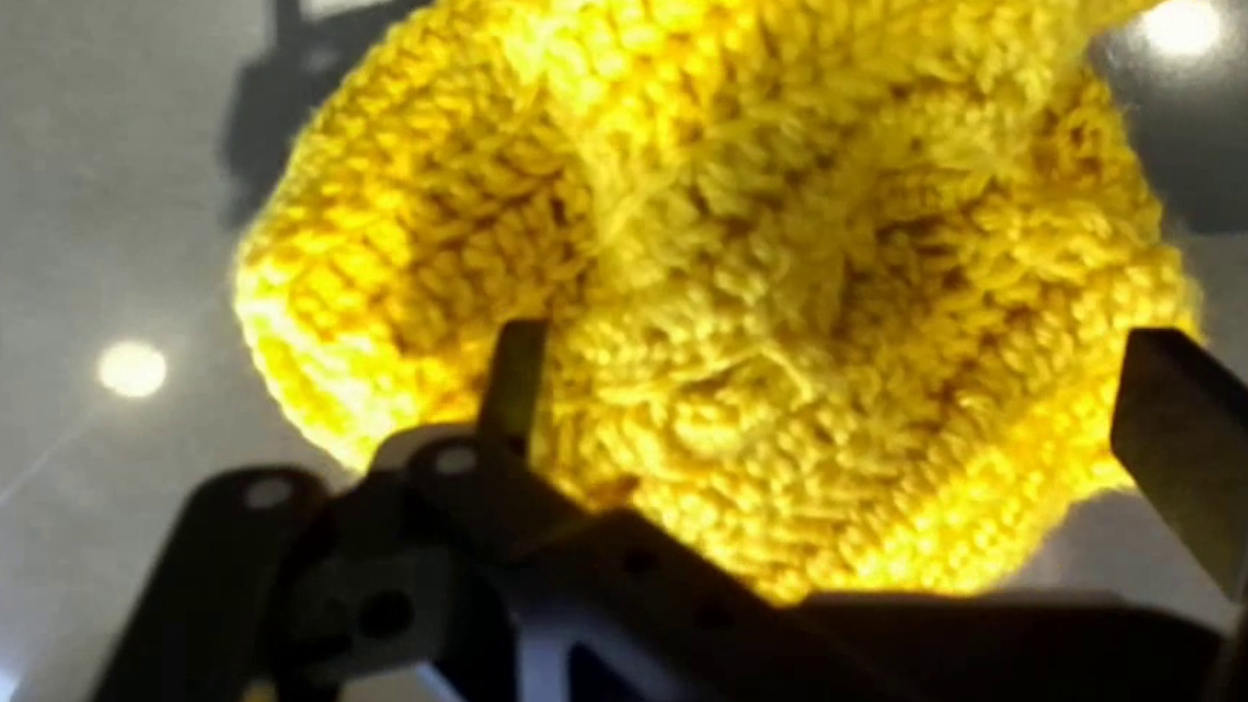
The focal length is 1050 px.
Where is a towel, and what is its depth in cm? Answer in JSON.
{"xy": [789, 167], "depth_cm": 16.2}
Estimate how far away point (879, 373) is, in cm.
17.6
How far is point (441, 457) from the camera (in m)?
0.115
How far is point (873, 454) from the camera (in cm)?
17.8
